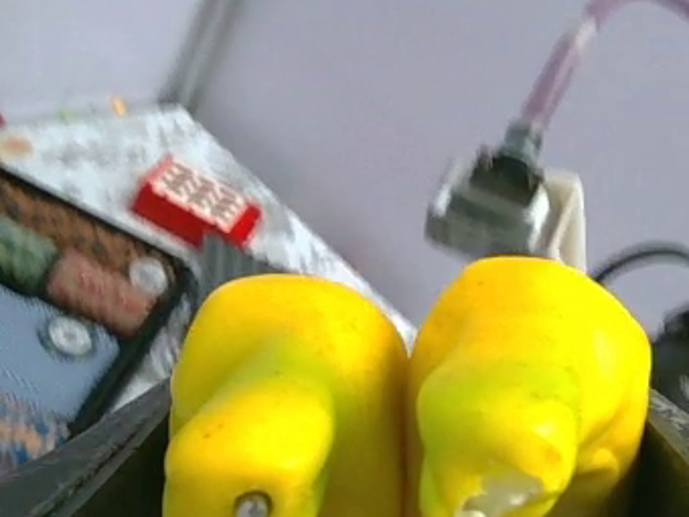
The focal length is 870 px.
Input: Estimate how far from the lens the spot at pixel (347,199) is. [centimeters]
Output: 88.9 cm
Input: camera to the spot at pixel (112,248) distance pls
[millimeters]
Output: 668 mm
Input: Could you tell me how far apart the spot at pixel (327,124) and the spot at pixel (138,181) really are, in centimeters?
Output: 19.3 cm
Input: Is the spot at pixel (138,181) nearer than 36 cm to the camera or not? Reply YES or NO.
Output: NO
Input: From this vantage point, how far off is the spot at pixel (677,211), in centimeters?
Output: 69.7 cm
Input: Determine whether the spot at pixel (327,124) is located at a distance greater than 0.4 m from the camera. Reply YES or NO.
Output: YES
